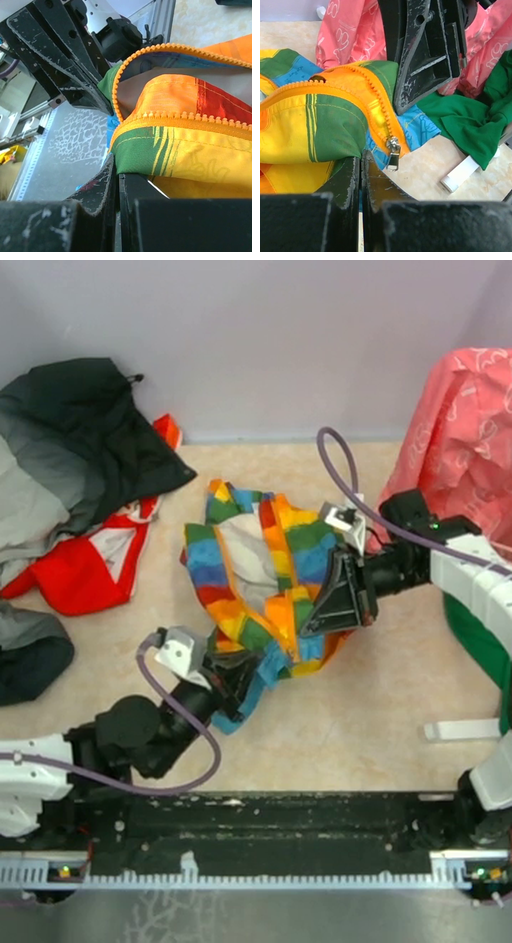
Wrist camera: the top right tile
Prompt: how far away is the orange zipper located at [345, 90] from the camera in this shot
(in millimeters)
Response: I'd say 142mm.

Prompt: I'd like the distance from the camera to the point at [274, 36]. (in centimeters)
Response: 56.7cm.

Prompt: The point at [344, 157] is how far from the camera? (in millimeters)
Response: About 126mm from the camera.

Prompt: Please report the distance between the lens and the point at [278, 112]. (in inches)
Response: 5.4in or so.

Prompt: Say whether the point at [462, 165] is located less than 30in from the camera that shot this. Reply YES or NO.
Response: YES

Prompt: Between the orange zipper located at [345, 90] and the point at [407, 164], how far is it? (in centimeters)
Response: Just about 32.4cm.

